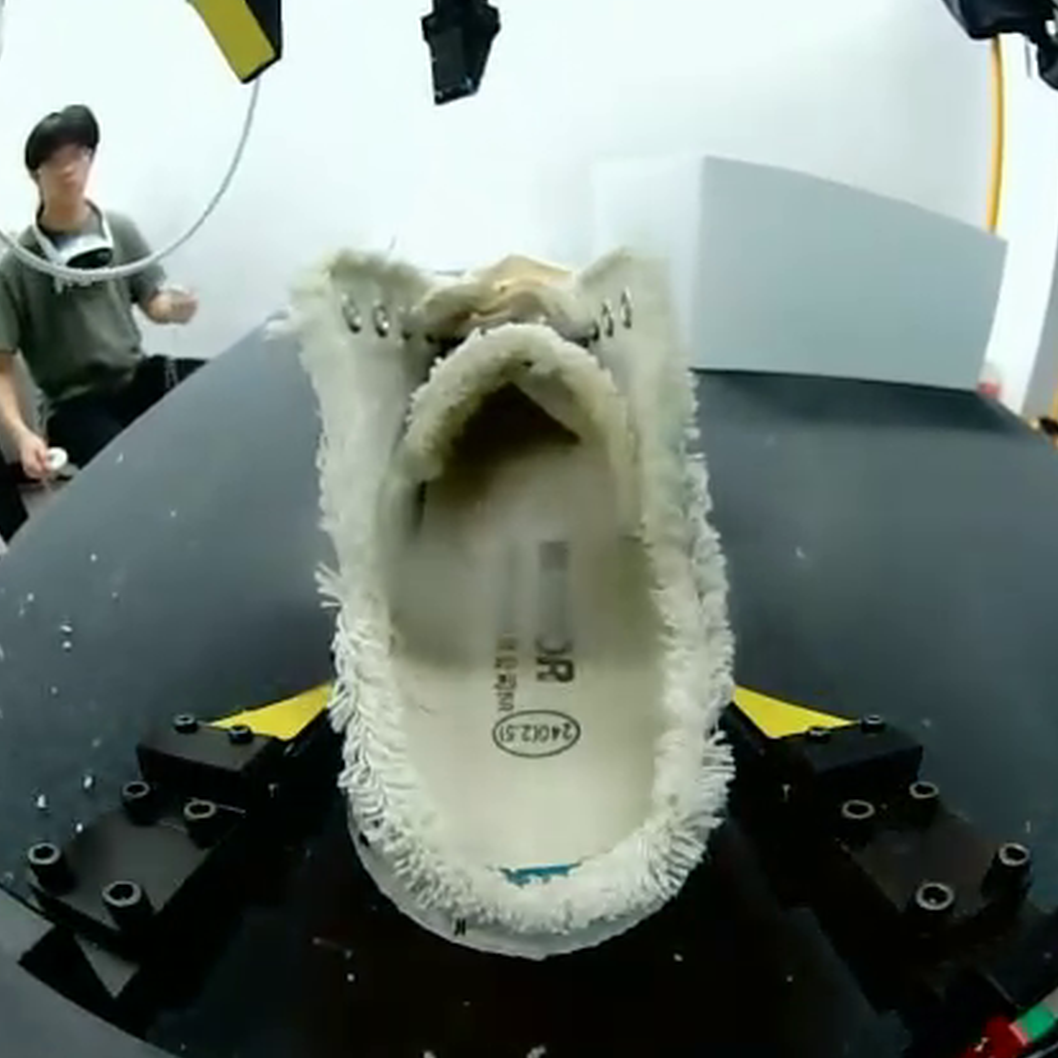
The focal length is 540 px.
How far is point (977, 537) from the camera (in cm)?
18.2
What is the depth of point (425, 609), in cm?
12.2
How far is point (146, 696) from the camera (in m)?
0.124
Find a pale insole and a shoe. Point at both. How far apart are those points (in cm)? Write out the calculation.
Pale insole: at (525, 637), depth: about 11.8 cm
Shoe: at (520, 540), depth: about 13.5 cm
Gap in the image plane: about 2.1 cm
Depth gap = 13.5 - 11.8 = 1.7 cm
Total distance = sqrt(gap in the image plane^2 + depth gap^2) = sqrt(2.1^2 + 1.7^2) = 2.7 cm
